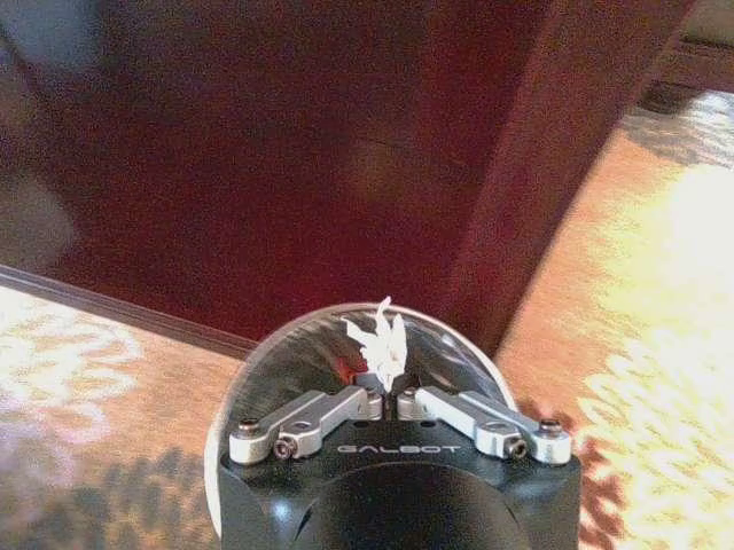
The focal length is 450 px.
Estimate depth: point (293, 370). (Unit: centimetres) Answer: 39.4 cm or so.
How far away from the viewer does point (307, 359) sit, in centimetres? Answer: Estimated at 39.6 cm.
